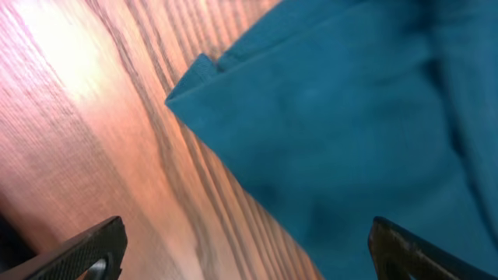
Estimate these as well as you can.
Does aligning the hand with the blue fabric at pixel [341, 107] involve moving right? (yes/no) yes
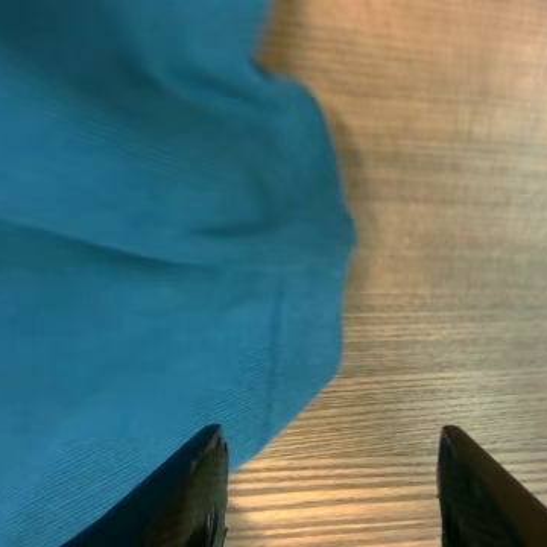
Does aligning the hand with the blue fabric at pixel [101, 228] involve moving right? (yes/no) no
